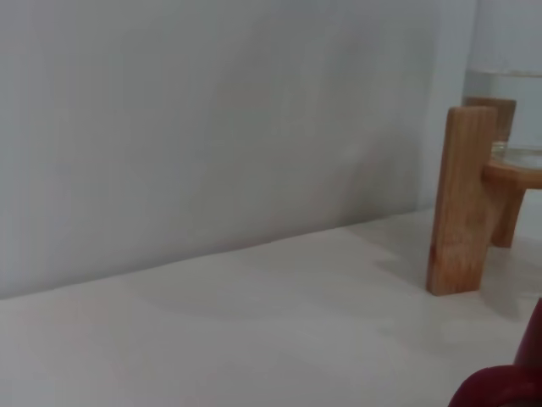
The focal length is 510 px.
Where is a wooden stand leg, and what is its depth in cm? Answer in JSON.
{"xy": [469, 208], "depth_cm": 38.0}
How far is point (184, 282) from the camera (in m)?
0.403
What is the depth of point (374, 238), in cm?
51.2
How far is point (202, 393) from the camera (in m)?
0.276
